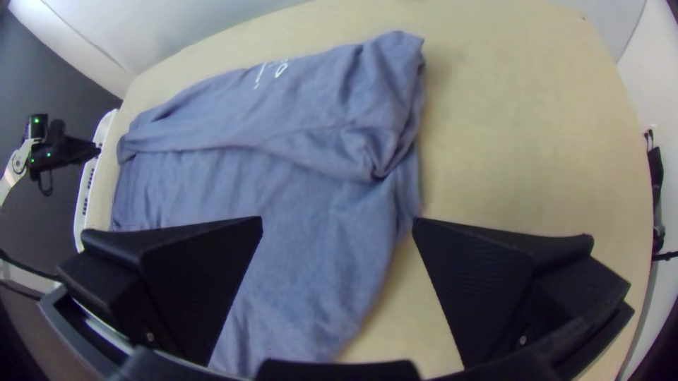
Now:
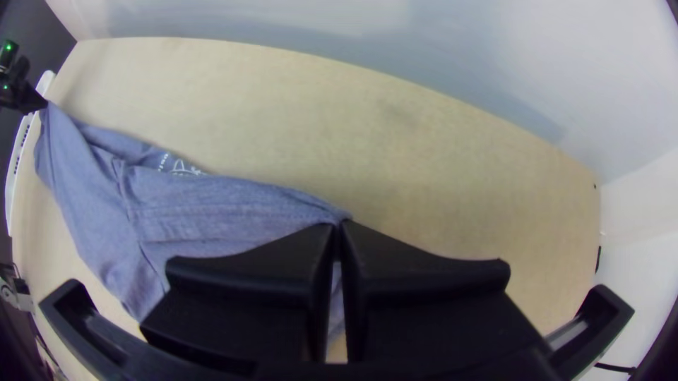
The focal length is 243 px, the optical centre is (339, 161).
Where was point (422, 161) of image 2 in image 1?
[435, 15]
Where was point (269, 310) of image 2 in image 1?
on the gripper
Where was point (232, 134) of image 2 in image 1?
[312, 40]
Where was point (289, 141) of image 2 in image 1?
[350, 29]
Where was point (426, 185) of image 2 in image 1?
[442, 24]
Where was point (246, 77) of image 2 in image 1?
[310, 16]
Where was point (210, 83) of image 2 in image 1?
[285, 27]
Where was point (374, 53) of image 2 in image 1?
out of view
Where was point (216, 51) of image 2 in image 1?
[281, 14]
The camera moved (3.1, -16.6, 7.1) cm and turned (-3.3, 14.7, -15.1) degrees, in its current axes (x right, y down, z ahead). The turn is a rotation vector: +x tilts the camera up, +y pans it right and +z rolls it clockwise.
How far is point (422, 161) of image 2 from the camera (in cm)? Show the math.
In image 1: (435, 15)
Lens distortion: too large to triangulate
Depth ≈ 19.0 cm
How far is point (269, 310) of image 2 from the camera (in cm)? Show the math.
In image 1: it moves with the camera, so can't triangulate
Depth ≈ 4.0 cm
